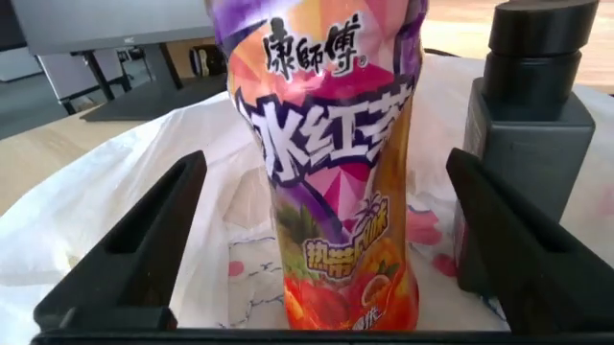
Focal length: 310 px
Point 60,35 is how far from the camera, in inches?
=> ~22.4 in
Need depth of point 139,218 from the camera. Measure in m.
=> ~0.085 m
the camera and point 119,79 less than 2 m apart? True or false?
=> True
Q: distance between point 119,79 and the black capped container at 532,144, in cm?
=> ~127.0 cm
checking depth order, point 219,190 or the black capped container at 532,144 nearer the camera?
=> The black capped container at 532,144
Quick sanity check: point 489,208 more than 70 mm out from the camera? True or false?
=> True
